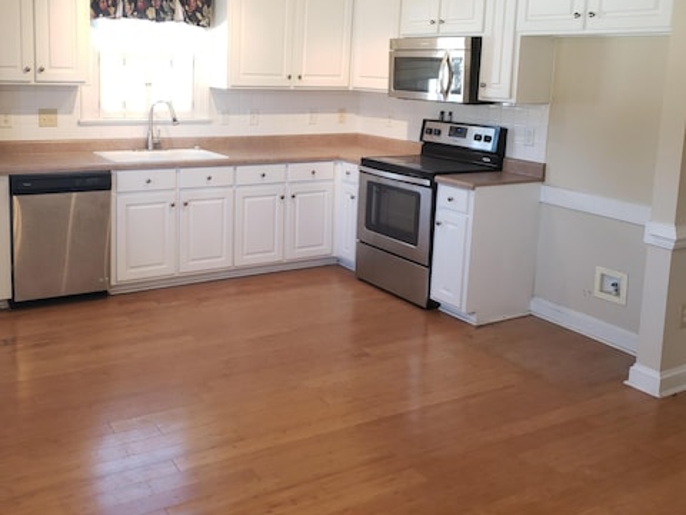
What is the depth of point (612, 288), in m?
3.996
